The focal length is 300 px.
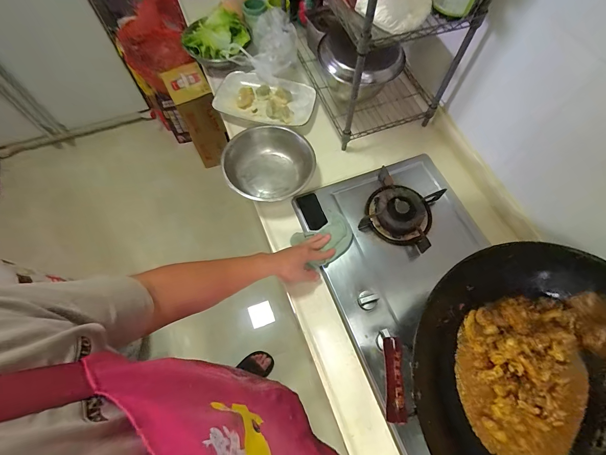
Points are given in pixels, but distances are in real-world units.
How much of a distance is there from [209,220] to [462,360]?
1.700 metres

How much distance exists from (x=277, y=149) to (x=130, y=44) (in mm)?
1237

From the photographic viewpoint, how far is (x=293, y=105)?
920mm

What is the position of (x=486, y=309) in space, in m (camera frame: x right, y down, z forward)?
(0.345, 0.154, 0.564)

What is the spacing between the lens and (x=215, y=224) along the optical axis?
1966 millimetres

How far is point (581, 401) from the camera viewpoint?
1.699 ft

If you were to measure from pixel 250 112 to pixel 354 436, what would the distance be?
84.6 cm

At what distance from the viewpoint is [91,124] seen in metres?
1.867

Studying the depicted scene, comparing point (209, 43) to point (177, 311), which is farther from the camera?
point (209, 43)

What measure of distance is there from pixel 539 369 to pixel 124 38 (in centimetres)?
200.5

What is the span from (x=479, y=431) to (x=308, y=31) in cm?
109.5

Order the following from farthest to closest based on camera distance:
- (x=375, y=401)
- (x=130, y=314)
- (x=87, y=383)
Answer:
(x=375, y=401), (x=130, y=314), (x=87, y=383)

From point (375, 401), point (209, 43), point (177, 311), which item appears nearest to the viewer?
point (177, 311)

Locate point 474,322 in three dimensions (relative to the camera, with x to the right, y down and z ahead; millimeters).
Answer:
(323, 179, 562)

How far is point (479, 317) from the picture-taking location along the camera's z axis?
1.844 ft

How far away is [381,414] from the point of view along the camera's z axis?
0.580 meters

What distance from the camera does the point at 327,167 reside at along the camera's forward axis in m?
0.849

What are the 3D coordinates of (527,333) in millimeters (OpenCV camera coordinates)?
(407, 192, 543)

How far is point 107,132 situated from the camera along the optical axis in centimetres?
190.4

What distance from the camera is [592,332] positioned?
511 millimetres

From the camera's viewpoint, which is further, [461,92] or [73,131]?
[73,131]

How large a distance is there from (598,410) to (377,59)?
807mm

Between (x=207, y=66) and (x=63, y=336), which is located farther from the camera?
(x=207, y=66)
